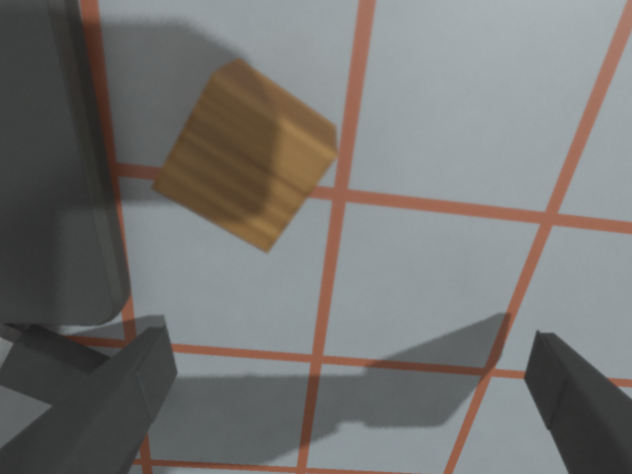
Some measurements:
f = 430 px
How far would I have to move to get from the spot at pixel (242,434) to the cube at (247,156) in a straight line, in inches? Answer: 4.2
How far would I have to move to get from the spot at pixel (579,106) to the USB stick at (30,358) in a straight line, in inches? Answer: 5.8
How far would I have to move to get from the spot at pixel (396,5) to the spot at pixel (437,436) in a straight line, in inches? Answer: 5.1
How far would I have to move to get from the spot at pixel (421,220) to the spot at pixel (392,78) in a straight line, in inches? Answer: 1.4
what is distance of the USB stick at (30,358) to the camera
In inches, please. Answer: 4.6
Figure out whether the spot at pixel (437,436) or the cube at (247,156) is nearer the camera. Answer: cube at (247,156)
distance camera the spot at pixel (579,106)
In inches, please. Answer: 3.5
